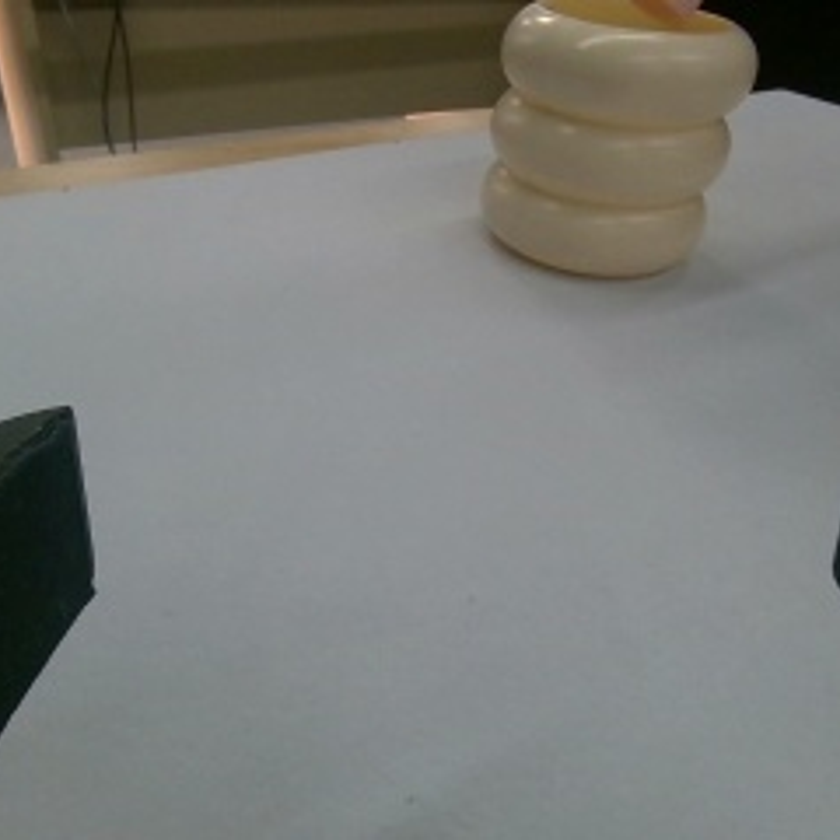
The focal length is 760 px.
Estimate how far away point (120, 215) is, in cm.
36.5
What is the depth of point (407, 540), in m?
0.21
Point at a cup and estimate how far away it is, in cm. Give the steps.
Position in the image: (617, 145)
Opposite edges: (491, 119), (727, 152)
Span in pixels = √((727 − 491)² + (152 − 119)²) = 238 px
True span ≈ 9.9 cm
Depth = focal length × true span / span in pixels = 760 × 9.9 / 238 = 31.6 cm
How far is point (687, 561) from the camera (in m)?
0.21
